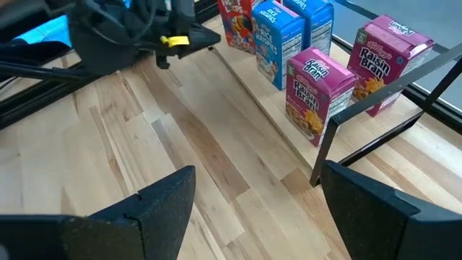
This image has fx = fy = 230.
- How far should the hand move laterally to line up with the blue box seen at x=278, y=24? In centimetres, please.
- Roughly 4.8 cm right for the blue box seen at x=278, y=24.
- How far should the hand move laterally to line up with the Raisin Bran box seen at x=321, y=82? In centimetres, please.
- Roughly 8.7 cm right for the Raisin Bran box seen at x=321, y=82.
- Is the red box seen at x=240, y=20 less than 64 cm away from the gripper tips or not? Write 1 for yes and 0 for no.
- 1
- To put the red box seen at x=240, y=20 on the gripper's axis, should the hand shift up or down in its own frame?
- In the gripper's frame, pointing straight at the red box seen at x=240, y=20 requires the gripper to move up.
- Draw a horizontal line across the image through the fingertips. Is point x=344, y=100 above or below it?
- In the image, point x=344, y=100 is above the fingertips.
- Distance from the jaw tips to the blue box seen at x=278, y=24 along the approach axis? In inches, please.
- 9.9 in in the pointing direction.
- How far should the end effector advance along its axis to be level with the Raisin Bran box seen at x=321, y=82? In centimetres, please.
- The Raisin Bran box seen at x=321, y=82: 17.0 cm.
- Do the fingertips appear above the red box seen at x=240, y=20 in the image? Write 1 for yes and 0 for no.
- 0.
